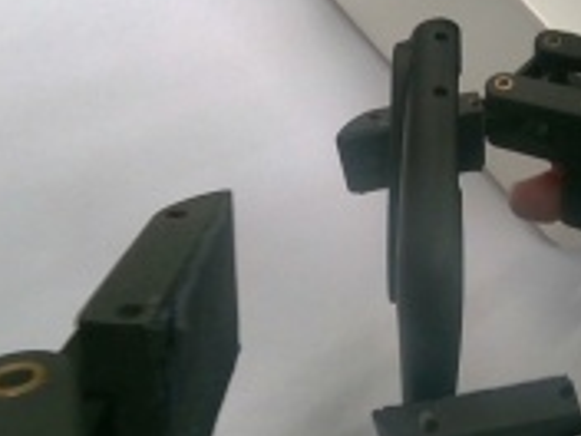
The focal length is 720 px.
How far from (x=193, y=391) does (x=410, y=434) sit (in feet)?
0.211

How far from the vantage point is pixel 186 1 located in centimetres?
38.6

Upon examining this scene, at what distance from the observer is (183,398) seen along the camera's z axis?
81 mm

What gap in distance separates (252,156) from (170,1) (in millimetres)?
100

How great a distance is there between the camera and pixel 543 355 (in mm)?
347

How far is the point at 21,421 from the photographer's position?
65 millimetres

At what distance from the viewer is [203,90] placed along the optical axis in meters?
0.360

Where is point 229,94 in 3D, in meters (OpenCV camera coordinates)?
(-0.030, -0.062, 0.364)

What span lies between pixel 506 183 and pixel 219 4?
184 mm

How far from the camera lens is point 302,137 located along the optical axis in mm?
366

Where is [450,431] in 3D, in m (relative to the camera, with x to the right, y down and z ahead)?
(0.031, 0.040, 0.132)

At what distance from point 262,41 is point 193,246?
0.316 m

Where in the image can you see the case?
[427,255]

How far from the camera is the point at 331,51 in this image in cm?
40.4

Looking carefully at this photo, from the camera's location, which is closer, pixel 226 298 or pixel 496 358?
pixel 226 298

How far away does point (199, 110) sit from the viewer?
0.352 metres

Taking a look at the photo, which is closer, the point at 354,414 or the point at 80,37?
the point at 354,414

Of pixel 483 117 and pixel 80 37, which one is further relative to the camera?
pixel 80 37
